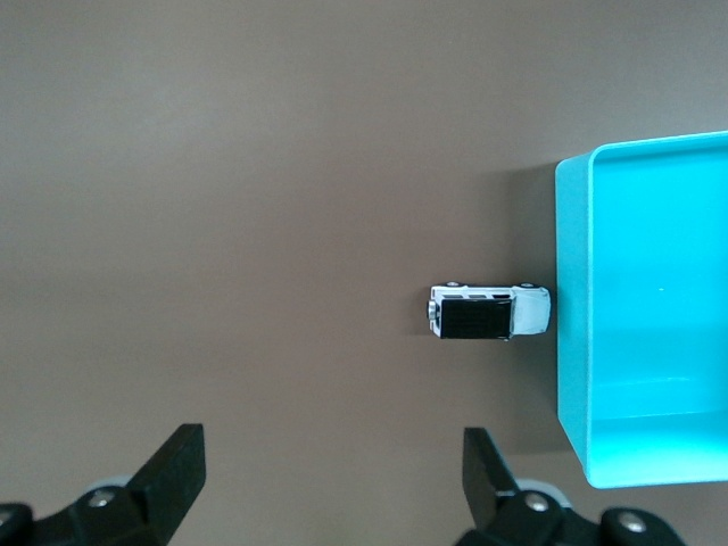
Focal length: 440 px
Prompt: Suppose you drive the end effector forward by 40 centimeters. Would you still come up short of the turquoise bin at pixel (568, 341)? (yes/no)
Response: no

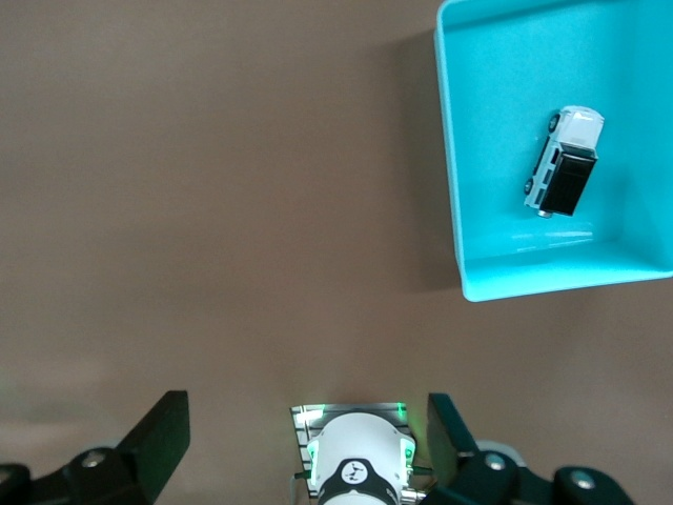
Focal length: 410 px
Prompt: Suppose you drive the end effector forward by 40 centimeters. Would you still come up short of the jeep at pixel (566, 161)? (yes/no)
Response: no

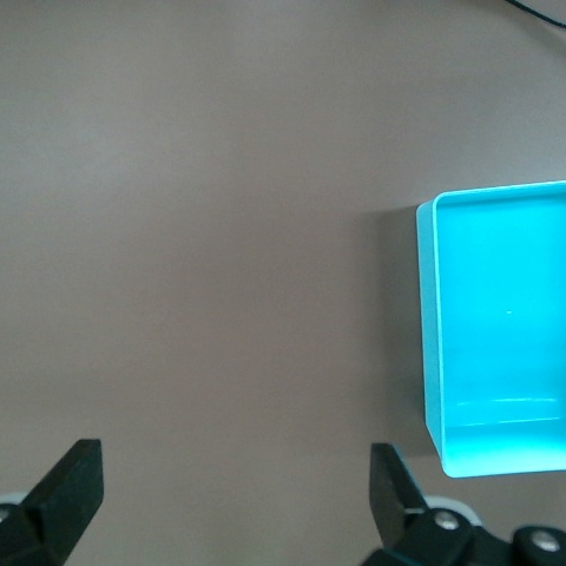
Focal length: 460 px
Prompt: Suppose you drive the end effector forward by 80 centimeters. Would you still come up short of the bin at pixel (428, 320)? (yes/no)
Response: no

